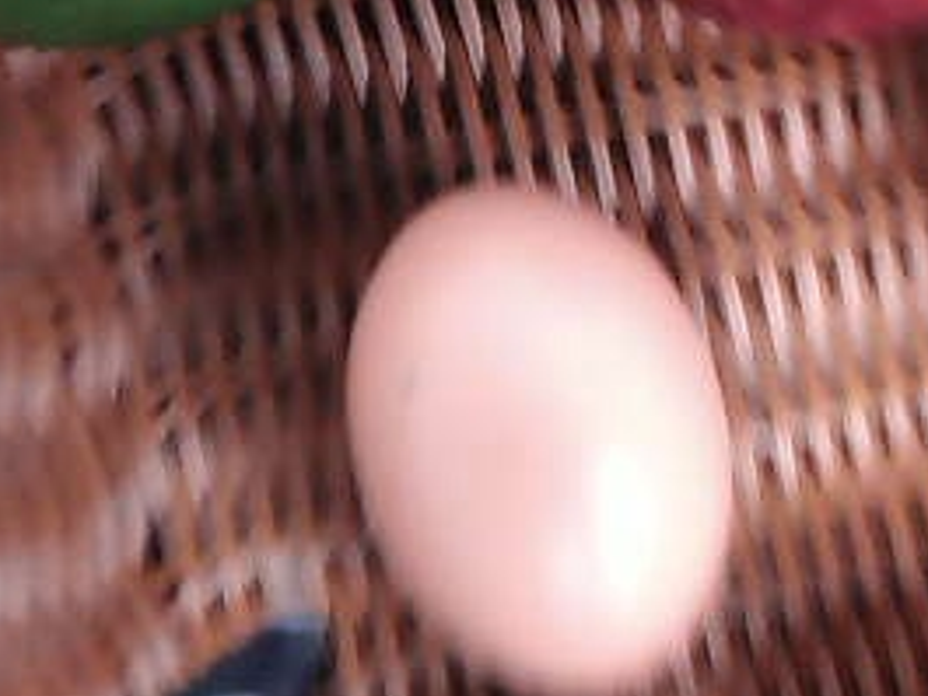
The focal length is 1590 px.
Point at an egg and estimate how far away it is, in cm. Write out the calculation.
Position in the image: (541, 431)
Edge pixels: (351, 445), (730, 445)
Span in pixels = 730 - 351 = 379 px
Real span: about 4.4 cm
Depth = focal length * real span / span in pixels = 1590 * 4.4 / 379 = 18.5 cm
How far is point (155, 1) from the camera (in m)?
0.184
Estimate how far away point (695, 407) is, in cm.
18.2
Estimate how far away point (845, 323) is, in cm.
21.4
